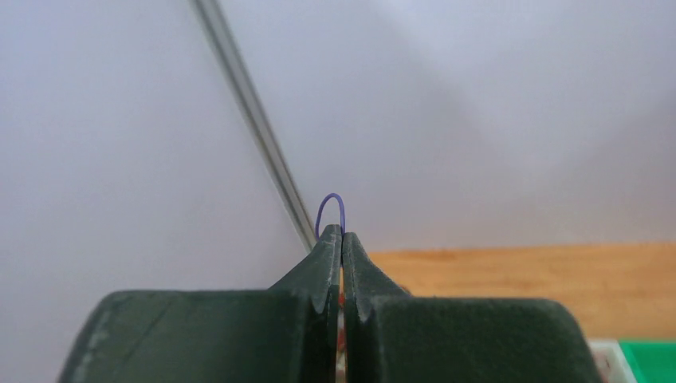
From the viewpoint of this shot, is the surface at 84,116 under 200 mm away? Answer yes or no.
No
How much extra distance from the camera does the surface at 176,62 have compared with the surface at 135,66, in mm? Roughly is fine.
Approx. 63 mm
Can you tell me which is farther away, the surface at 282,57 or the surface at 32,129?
The surface at 282,57
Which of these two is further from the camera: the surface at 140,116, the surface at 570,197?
The surface at 570,197
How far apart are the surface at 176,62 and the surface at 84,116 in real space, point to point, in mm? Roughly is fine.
Approx. 160 mm
